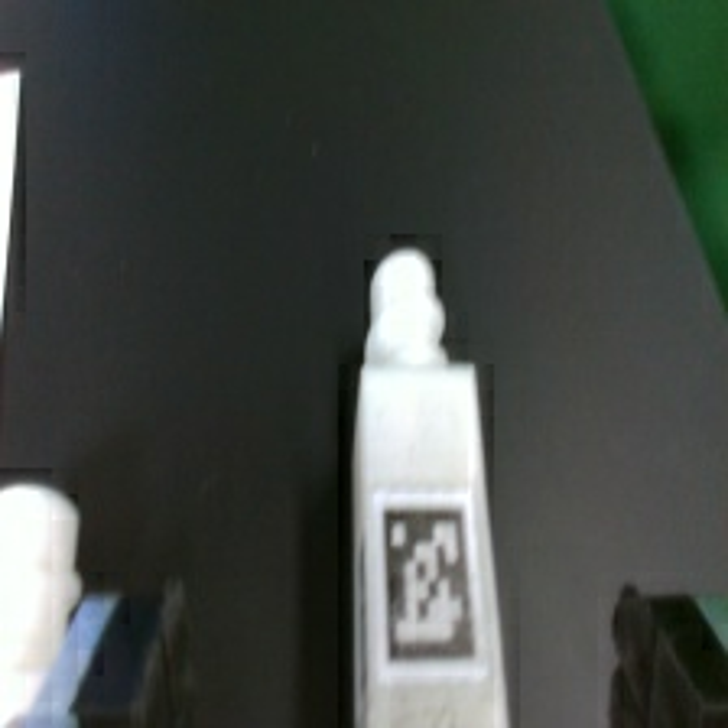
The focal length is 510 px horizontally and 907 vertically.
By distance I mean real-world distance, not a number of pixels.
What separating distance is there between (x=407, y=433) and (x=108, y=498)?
8.7 cm

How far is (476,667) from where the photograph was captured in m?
0.111

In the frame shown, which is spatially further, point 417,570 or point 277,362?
point 277,362

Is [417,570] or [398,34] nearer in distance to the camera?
[417,570]

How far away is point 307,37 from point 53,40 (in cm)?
9.7

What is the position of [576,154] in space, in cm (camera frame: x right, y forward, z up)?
(8.4, 20.9, 4.7)

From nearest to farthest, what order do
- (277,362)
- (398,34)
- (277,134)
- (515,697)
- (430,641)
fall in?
1. (430,641)
2. (515,697)
3. (277,362)
4. (277,134)
5. (398,34)

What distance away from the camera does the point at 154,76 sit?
19.8cm

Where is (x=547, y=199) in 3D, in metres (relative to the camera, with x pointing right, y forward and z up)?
(0.069, 0.200, 0.035)

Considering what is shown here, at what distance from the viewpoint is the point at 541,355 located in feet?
0.584

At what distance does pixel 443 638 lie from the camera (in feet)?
0.369

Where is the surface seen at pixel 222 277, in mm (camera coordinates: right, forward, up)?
(-50, 175, 15)

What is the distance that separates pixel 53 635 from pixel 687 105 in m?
0.543

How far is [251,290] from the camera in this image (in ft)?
0.571

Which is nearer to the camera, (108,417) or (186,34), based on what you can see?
(108,417)

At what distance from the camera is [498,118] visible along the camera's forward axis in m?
0.211

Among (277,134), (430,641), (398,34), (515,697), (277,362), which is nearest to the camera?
(430,641)

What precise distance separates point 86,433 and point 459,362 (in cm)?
11.7

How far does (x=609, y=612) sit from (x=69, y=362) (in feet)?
0.555

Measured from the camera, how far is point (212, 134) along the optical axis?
193mm

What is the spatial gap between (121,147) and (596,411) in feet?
0.573

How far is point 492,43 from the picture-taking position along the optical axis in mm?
224

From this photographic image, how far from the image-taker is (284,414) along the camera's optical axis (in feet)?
0.530
